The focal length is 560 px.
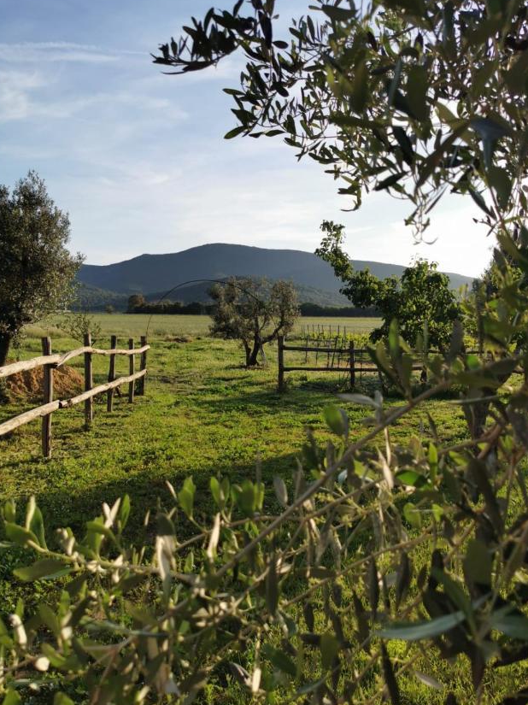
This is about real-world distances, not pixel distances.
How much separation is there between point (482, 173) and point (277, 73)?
3.08 ft

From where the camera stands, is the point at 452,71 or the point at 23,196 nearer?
the point at 452,71

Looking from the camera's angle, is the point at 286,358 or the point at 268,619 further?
the point at 286,358

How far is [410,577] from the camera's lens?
2.92ft

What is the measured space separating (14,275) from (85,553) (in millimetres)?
14512

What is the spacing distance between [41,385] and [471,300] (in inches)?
503

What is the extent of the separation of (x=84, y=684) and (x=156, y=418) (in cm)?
798

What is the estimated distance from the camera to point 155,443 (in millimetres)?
9089

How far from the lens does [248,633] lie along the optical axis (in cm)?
102

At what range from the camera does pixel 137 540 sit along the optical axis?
16.9 feet

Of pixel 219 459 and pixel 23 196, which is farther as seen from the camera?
pixel 23 196

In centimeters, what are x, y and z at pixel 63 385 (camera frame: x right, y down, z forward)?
(-484, 81, 1345)

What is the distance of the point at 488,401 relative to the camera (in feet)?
2.18

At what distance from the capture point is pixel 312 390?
15155 millimetres

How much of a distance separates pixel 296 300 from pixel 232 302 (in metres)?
2.99

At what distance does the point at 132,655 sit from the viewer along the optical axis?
72 cm

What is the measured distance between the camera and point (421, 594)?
75 cm

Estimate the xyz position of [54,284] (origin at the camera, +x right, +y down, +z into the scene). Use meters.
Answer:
(-5.37, -1.73, 14.29)

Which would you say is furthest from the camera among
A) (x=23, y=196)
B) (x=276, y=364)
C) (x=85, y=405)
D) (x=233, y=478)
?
(x=276, y=364)

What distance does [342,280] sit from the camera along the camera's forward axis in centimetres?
1406

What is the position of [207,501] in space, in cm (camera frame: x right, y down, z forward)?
(-65, 170, 633)

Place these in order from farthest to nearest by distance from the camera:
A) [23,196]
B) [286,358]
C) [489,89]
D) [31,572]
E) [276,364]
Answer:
[286,358] → [276,364] → [23,196] → [489,89] → [31,572]

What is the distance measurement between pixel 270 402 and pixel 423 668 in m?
10.4
